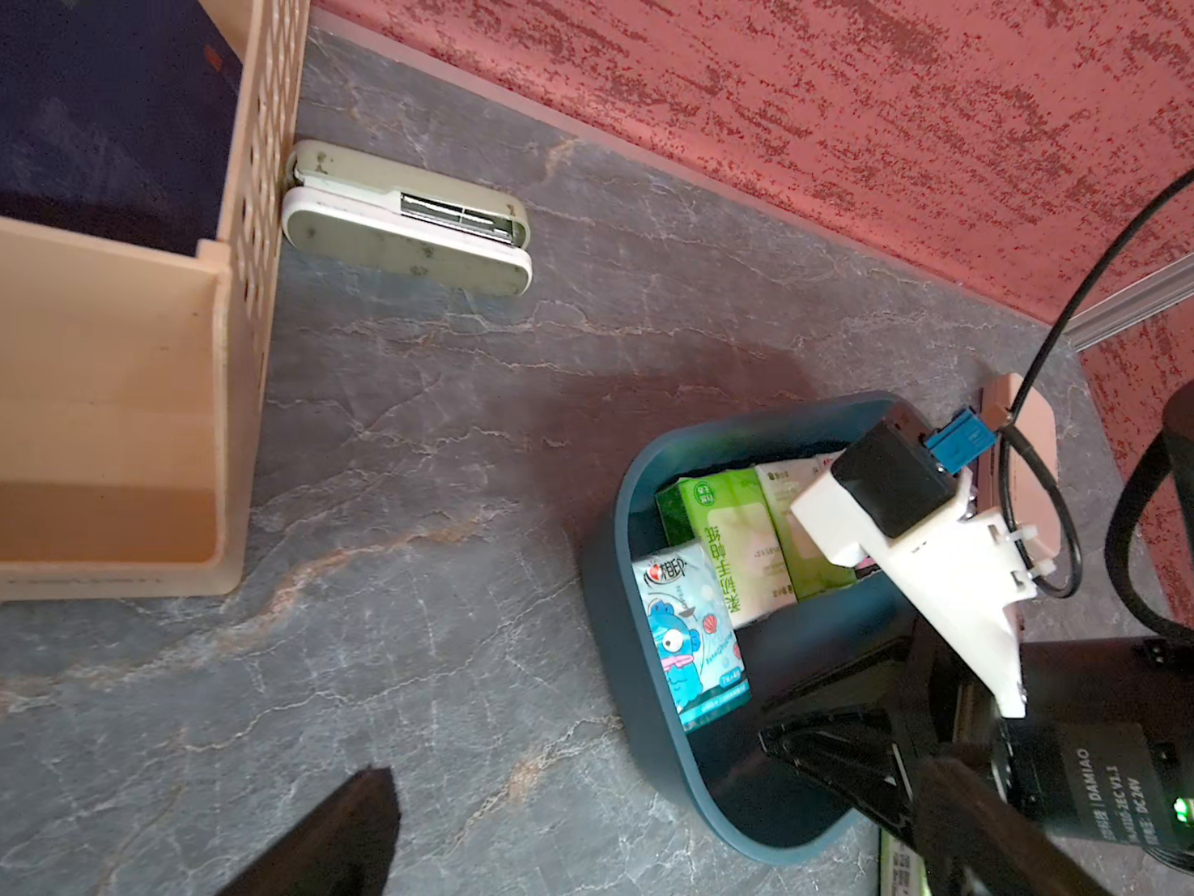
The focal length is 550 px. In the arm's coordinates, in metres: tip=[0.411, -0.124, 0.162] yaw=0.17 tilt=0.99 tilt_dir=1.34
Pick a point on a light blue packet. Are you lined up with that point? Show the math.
Light blue packet: pixel (693, 641)
Going straight down, the gripper lands at: (465, 763)
Gap right in the picture ≈ 0.083 m
Gap up in the picture ≈ 0.045 m
Picture right, in the arm's axes = (cos(yaw), sin(yaw)) = (cos(0.17), sin(0.17)) = (0.986, 0.169)
Picture up, in the arm's axes = (-sin(yaw), cos(yaw)) = (-0.169, 0.986)
Move = gap right × picture right + gap up × picture up = 0.083 × (0.986, 0.169) + 0.045 × (-0.169, 0.986) = (0.074, 0.058) m
New position = tip + move = (0.411, -0.124) + (0.074, 0.058) = (0.485, -0.066) m
Length of the move = √(0.074² + 0.058²) = 0.094 m
Lined up (within 0.02 m)? 0.094 ≥ 0.02, so no
